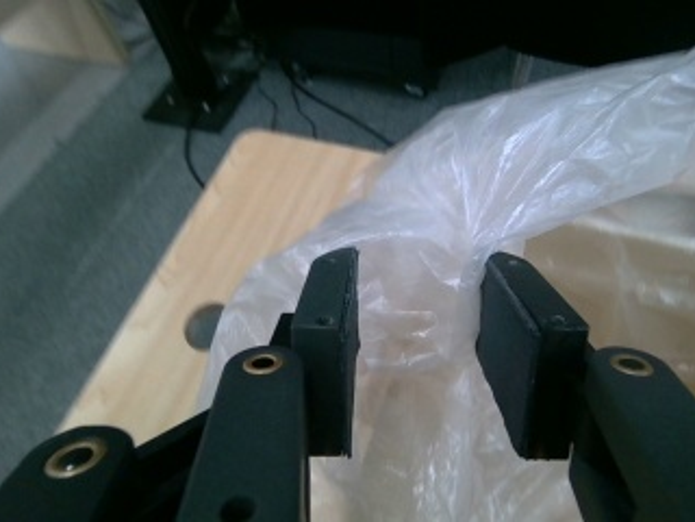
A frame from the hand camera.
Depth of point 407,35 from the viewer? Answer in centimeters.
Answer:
About 128 cm.
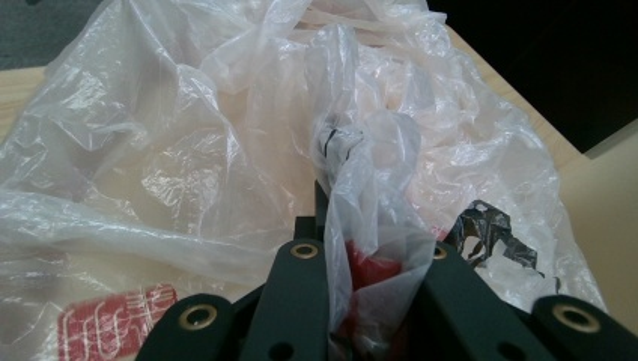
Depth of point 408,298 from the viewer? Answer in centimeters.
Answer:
About 7 cm.
